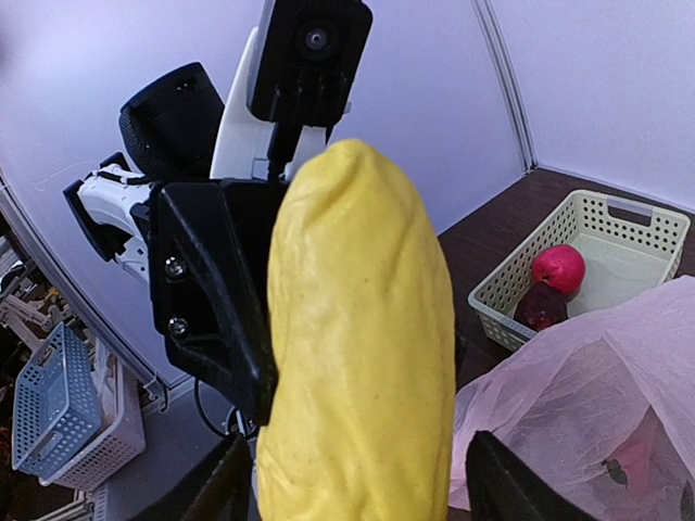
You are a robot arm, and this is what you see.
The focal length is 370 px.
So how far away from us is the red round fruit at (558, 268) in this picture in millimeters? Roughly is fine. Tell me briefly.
Around 441mm.
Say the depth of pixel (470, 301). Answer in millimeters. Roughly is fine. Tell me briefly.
447mm, roughly.
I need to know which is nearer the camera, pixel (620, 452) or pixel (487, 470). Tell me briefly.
Pixel (487, 470), it seems.
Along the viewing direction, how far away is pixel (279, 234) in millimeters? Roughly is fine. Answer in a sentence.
I'd say 73mm.
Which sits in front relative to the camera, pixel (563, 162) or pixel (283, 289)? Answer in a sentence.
Pixel (283, 289) is nearer.
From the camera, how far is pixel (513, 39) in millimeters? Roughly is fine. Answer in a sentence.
I'd estimate 664mm.
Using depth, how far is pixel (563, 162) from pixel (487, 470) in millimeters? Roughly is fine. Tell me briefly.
Around 859mm.
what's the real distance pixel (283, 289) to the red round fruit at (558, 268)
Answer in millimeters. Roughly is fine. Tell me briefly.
472mm or so.
